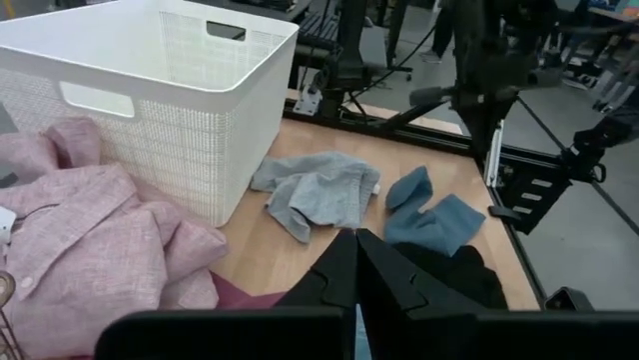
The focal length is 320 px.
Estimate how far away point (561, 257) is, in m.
1.920
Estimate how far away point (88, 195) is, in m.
0.325
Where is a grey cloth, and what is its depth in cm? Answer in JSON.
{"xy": [319, 195], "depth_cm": 50.7}
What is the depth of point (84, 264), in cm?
28.2
